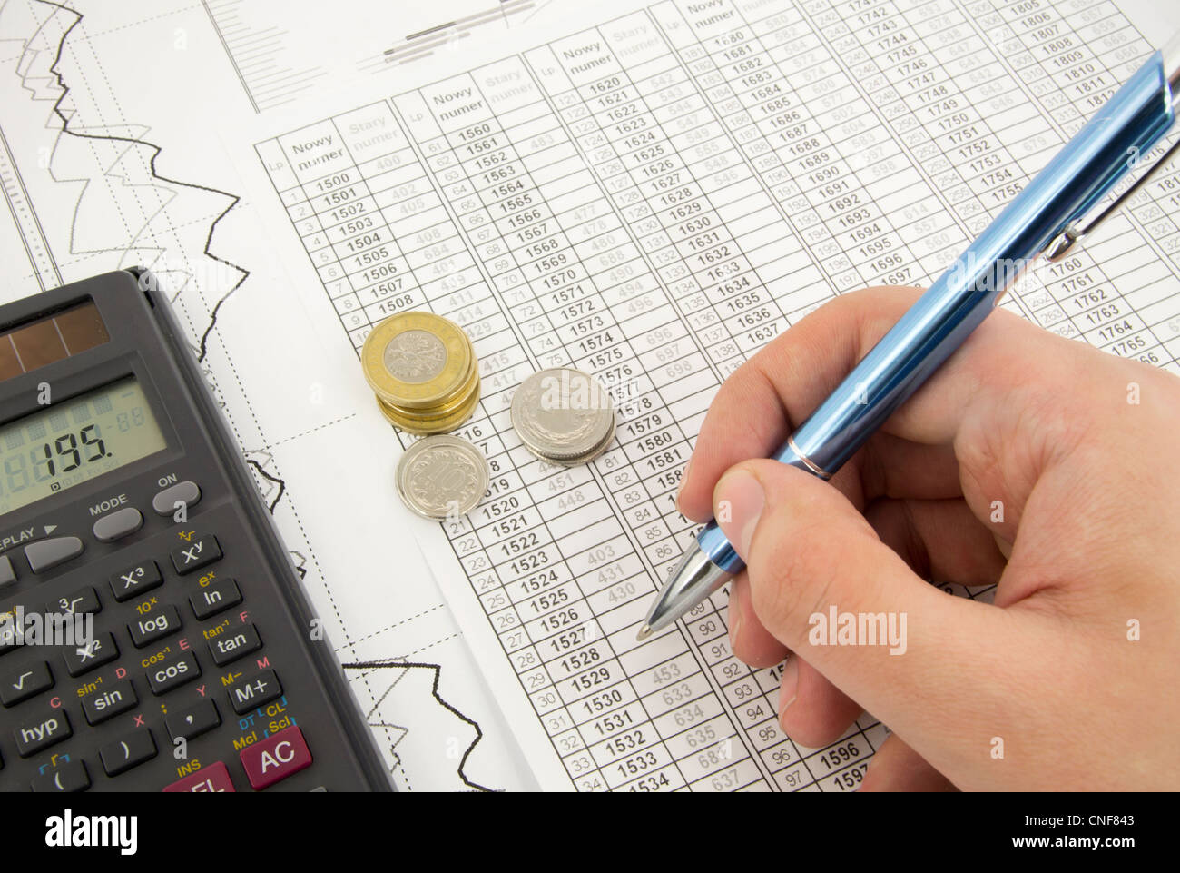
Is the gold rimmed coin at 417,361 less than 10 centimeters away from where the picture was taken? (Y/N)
N.
